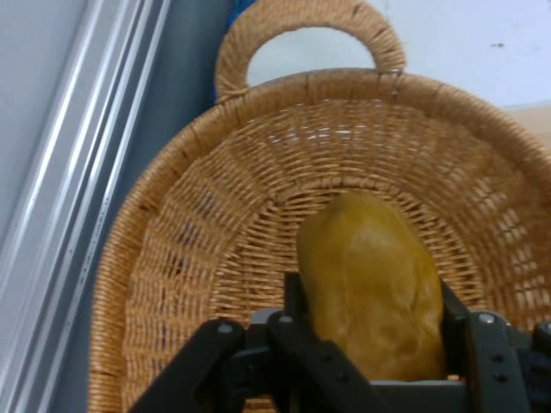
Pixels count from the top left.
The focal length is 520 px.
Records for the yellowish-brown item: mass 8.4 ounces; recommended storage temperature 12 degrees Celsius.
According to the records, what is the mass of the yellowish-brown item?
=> The recorded mass of the item is 8.4 ounces.
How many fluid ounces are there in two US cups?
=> 16 US fluid ounces.
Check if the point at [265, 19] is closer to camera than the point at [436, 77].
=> yes
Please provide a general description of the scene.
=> A black gripper holds a smooth, yellowish-brown item above a round wicker basket with a looped handle. A silvery metallic rail runs along the left side, and a white surface is visible behind the basket.
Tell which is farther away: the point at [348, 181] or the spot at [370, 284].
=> the point at [348, 181]
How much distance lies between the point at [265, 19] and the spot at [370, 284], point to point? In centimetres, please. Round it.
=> 19cm
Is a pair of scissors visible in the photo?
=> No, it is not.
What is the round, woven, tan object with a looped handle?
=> It is a wicker basket.
